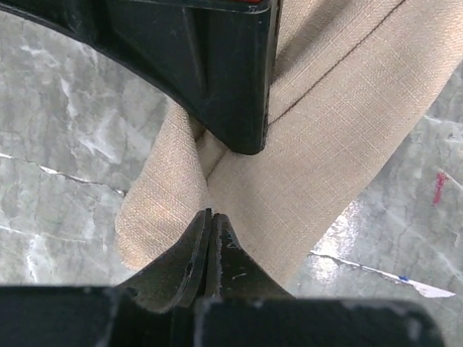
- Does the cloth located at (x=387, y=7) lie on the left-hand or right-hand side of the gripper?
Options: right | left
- right
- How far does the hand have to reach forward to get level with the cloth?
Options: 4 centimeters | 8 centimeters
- 8 centimeters
